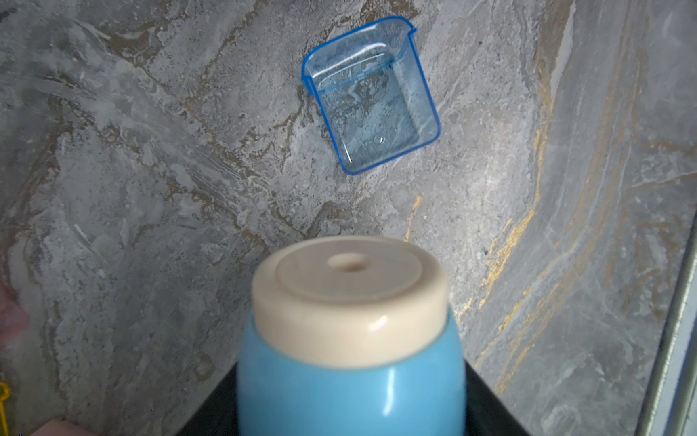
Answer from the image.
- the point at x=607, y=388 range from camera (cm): 15
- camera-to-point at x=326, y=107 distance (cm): 15
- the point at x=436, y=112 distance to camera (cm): 15
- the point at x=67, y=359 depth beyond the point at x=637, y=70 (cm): 2
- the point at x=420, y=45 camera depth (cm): 14
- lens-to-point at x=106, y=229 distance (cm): 16
